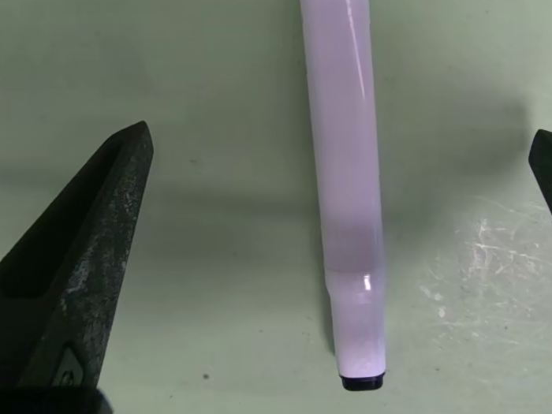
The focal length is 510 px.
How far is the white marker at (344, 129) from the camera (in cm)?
12.8
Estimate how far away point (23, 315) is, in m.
0.070
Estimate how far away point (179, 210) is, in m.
0.141
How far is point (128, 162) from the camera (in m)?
0.106
